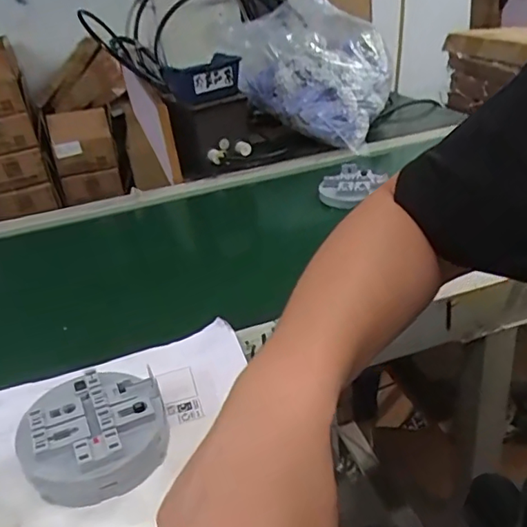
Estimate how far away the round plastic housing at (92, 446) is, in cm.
41.0
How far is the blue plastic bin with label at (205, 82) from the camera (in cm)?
95.5
